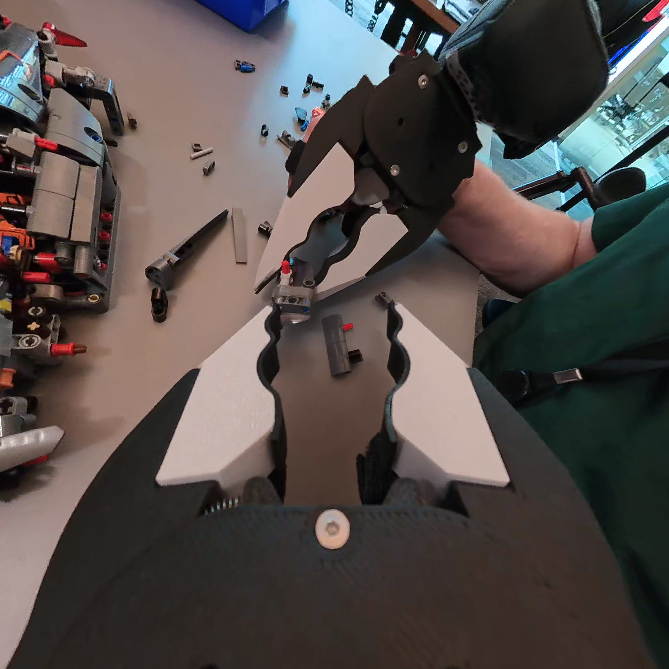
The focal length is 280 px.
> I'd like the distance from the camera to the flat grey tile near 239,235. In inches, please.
8.8
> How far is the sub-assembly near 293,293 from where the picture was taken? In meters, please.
0.171
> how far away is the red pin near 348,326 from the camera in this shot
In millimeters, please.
218
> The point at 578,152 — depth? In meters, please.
3.199
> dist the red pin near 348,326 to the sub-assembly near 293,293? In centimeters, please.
6.2
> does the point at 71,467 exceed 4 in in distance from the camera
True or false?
True.
